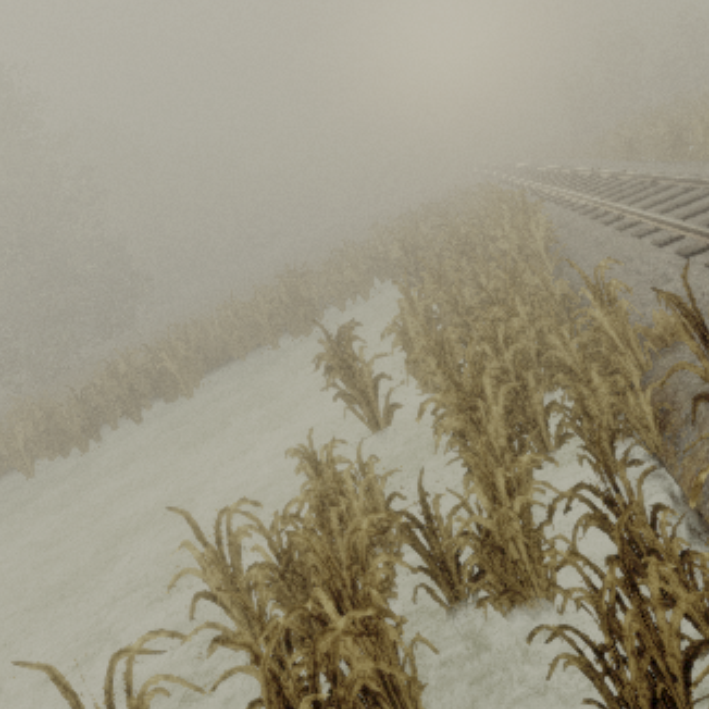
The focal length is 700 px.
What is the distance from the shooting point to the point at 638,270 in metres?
10.8

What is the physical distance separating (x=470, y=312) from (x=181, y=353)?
10895 mm

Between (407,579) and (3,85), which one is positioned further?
(3,85)

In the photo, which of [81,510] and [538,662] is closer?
[538,662]

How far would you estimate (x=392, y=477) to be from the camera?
10.00 meters

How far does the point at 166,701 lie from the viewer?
7.45m

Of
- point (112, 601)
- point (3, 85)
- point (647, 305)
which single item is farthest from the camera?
point (3, 85)

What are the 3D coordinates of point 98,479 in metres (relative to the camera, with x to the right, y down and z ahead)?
(-5.78, 2.65, 16.63)

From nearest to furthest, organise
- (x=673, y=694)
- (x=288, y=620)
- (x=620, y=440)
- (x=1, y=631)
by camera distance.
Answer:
(x=673, y=694)
(x=288, y=620)
(x=620, y=440)
(x=1, y=631)

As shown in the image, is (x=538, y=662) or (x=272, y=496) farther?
(x=272, y=496)

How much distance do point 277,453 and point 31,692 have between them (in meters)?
5.24

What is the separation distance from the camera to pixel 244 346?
22651mm

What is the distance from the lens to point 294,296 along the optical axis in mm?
21651

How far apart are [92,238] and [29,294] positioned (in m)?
8.85

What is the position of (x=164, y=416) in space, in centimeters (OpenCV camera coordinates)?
(-526, 153, 1998)

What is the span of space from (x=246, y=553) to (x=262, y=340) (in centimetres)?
1432

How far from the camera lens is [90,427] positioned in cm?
1992

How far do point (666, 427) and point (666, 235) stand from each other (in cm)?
556

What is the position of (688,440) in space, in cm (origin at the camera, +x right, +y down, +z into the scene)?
(297, 71, 641)
